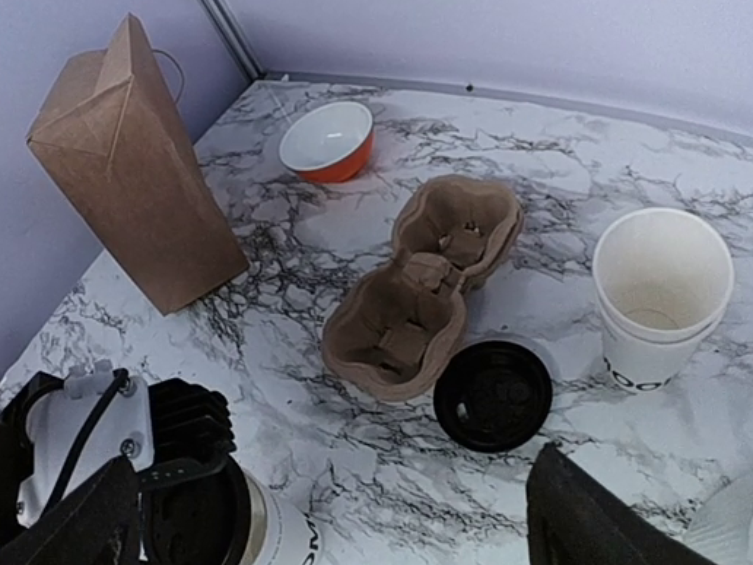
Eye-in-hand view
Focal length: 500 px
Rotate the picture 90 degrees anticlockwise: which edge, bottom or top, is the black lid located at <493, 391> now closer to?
Top
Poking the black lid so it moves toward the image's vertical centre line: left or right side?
Right
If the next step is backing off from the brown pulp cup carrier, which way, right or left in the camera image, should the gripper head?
Left
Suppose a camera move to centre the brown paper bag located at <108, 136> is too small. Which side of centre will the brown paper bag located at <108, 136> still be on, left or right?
Left
